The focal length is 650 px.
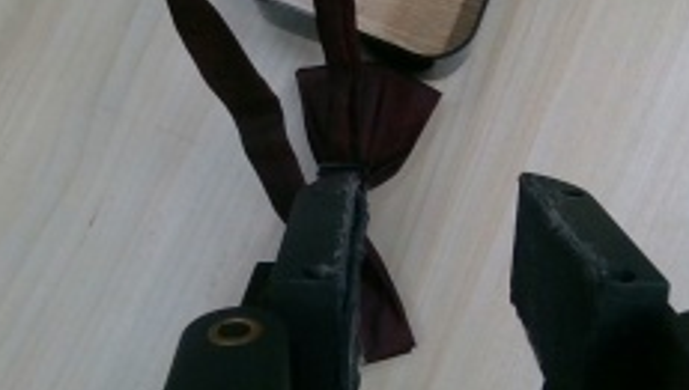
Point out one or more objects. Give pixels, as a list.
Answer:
- bow tie (377, 114)

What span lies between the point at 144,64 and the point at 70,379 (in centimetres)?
13.4

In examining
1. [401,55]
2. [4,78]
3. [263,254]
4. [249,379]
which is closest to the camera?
[249,379]

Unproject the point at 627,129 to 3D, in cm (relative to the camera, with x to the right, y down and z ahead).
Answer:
(11.6, -2.7, 25.7)

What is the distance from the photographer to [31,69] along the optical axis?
0.286 metres

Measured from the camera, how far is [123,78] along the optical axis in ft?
0.923

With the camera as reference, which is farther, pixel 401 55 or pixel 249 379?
pixel 401 55

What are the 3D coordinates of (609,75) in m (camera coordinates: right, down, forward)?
(0.110, -0.049, 0.261)

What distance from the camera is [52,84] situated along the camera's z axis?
28.4cm

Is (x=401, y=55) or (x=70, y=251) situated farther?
(x=70, y=251)

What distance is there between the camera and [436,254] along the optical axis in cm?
25.9

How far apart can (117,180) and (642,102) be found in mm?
220

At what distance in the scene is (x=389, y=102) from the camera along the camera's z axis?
0.256 metres

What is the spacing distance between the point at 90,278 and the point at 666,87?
25.0cm

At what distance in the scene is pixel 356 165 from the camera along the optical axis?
24.4cm

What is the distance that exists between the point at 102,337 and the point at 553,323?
226 mm

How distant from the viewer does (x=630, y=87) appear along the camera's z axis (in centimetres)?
25.9

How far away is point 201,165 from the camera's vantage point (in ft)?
0.897
